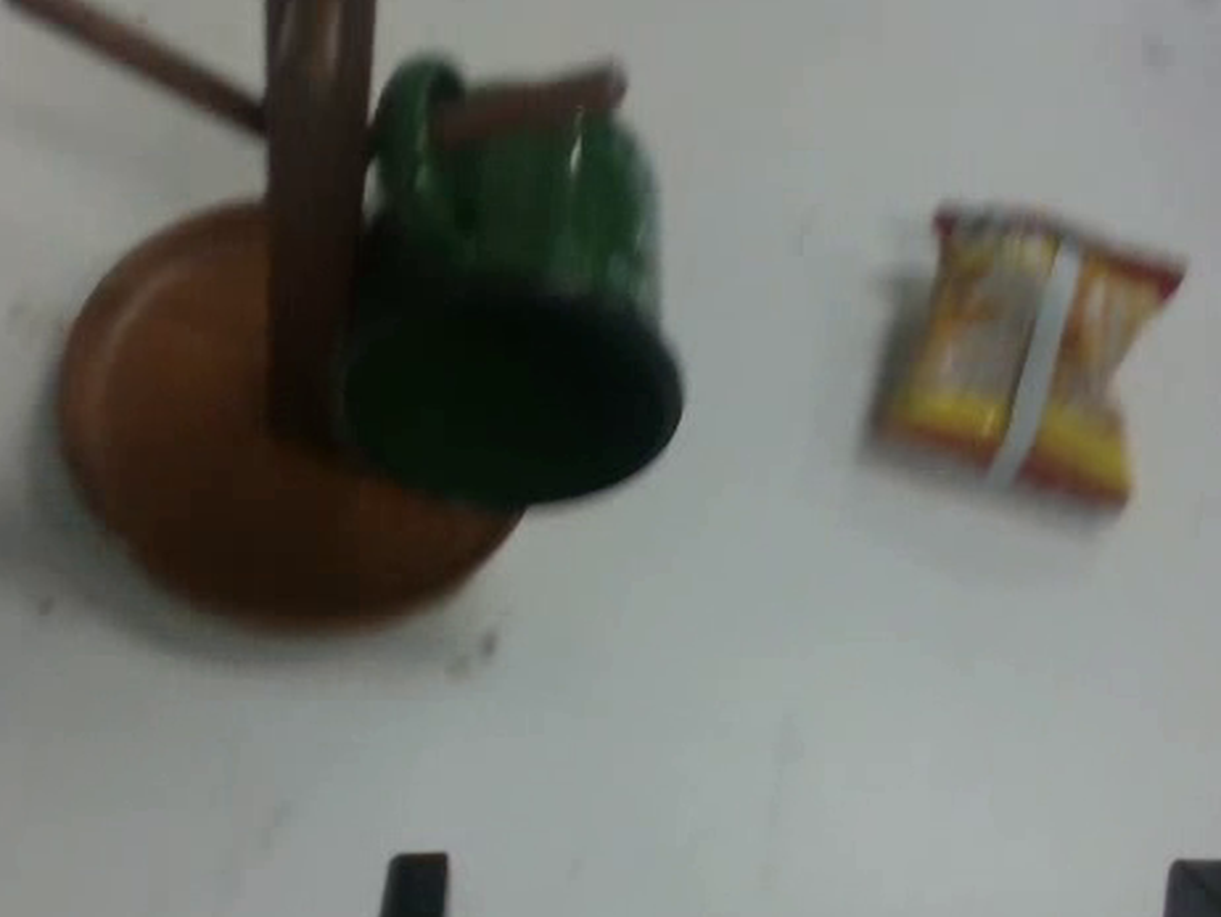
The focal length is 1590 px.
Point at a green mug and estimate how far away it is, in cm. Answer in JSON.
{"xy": [506, 326], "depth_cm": 41.1}
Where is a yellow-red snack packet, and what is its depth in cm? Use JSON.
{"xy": [1024, 352], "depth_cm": 51.8}
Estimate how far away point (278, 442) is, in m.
0.49
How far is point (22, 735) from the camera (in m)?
0.45
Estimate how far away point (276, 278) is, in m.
0.41
